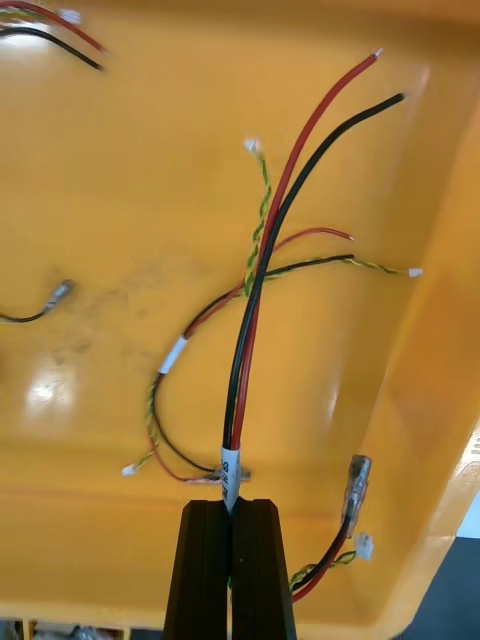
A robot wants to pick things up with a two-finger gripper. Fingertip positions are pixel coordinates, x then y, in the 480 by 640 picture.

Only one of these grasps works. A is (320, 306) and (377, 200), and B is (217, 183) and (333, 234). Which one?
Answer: B

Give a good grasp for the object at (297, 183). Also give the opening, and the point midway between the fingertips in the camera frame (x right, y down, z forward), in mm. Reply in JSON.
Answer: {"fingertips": [[225, 164], [335, 230]], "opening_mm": 54, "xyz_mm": [22, -51, 165]}

